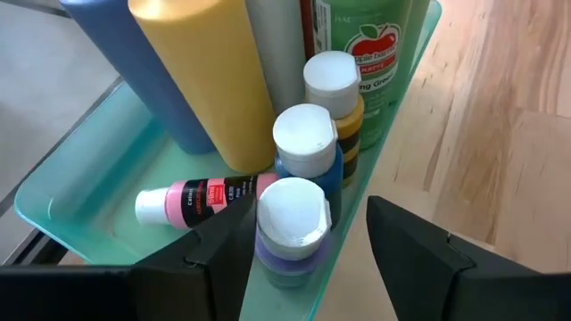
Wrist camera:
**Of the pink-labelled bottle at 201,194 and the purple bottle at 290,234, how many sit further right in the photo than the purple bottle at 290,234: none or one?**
none

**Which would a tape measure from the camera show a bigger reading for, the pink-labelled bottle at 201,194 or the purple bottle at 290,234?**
the pink-labelled bottle

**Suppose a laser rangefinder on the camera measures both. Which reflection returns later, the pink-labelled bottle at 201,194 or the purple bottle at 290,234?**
the pink-labelled bottle

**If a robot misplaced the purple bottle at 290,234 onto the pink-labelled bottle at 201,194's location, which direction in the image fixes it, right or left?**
right

